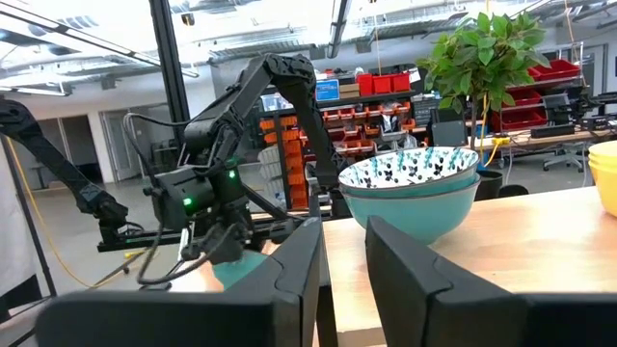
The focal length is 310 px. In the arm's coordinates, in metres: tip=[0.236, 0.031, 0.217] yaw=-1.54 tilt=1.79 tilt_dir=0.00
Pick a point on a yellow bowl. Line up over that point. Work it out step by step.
Yellow bowl: at (604, 174)
Going straight down, the gripper lands: below the image
Error right in the image ≈ 0.242 m
Error up in the image ≈ 0.161 m
Image right, in the arm's axes = (cos(yaw), sin(yaw)) = (cos(-1.54), sin(-1.54)) = (0.031, -1.000)
Image up, in the arm's axes = (-sin(yaw), cos(yaw)) = (1.000, 0.031)
Move = error right × image right + error up × image up = 0.242 × (0.031, -1.000) + 0.161 × (1.000, 0.031) = (0.169, -0.237) m
New position = tip + move = (0.236, 0.031) + (0.169, -0.237) = (0.405, -0.206) m
Length of the move = √(0.169² + (-0.237)²) = 0.291 m
Lined up before moving (within 0.02 m)? 0.291 ≥ 0.02, so no
